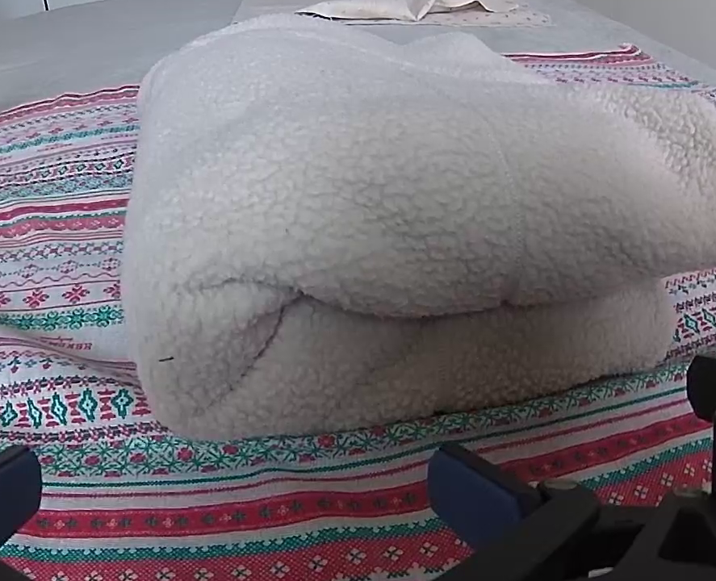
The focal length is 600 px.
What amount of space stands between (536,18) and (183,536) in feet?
3.219

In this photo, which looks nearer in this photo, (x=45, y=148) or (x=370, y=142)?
(x=370, y=142)

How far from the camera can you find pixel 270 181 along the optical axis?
0.639ft

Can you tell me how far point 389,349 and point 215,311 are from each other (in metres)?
0.075

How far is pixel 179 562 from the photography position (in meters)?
0.203

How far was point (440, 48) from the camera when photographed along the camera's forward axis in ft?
1.214

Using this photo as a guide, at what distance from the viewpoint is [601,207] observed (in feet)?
0.687

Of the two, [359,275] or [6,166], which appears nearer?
[359,275]

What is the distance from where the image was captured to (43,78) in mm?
744

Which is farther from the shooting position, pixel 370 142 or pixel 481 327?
pixel 481 327

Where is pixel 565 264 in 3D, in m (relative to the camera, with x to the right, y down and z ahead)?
(0.078, -0.010, 0.215)

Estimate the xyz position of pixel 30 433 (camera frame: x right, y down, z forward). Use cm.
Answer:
(-15.4, 6.9, 24.8)

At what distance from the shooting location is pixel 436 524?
0.731 feet

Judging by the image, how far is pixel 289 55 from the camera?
297 mm

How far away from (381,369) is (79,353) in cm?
16.5

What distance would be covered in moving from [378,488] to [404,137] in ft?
0.448

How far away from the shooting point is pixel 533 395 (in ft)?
0.875
